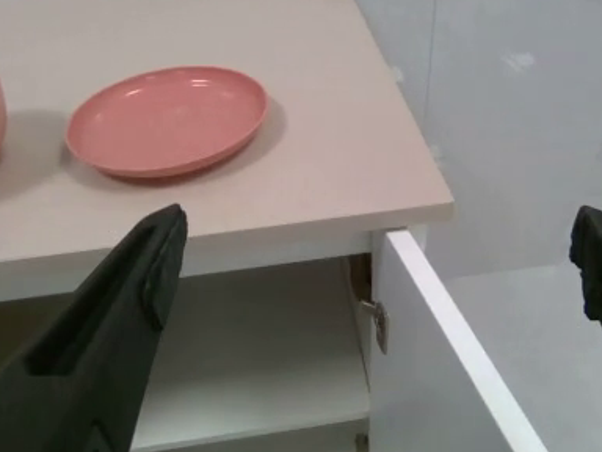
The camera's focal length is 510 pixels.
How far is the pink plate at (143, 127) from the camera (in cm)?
41.0
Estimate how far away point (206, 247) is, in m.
0.355
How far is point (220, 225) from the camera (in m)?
0.355
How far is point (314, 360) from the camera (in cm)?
67.5
